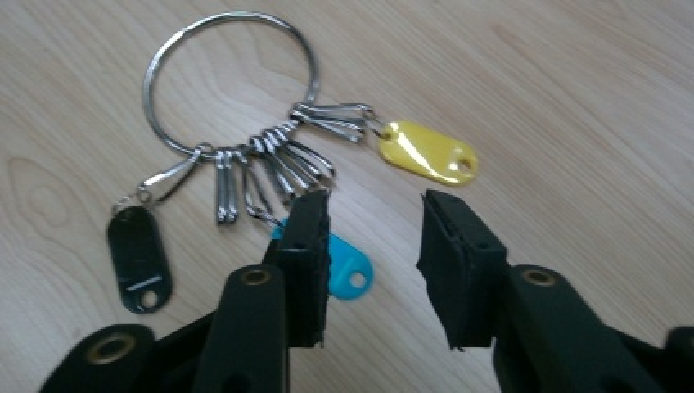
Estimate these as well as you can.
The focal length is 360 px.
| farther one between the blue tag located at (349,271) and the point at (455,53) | The point at (455,53). |
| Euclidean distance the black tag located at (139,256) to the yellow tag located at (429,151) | 0.14 m. |
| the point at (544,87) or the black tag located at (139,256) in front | The black tag located at (139,256). |
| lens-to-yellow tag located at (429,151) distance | 0.17 m. |
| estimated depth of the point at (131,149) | 0.17 m. |
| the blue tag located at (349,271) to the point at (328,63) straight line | 0.11 m. |
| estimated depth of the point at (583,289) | 0.16 m. |
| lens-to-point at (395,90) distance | 0.18 m. |
